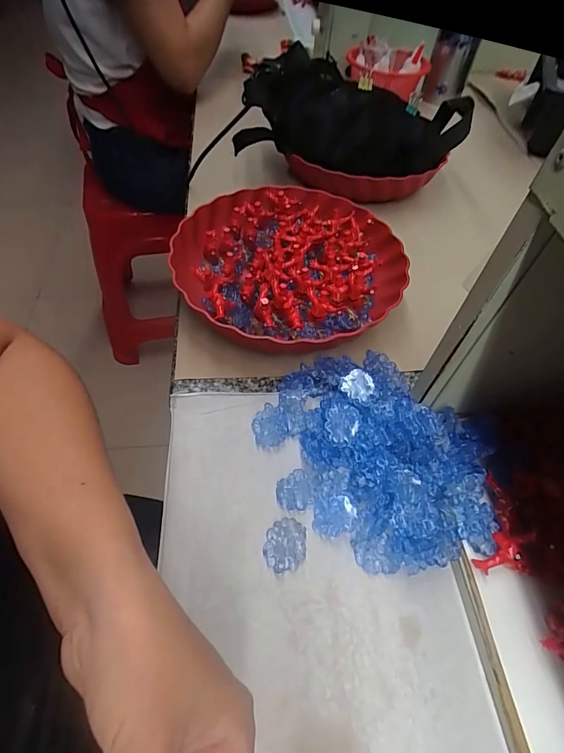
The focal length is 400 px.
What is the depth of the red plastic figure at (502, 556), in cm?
27.8
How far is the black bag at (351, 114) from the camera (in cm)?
52.4
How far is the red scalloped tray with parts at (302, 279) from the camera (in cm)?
43.1
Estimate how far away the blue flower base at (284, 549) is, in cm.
29.8
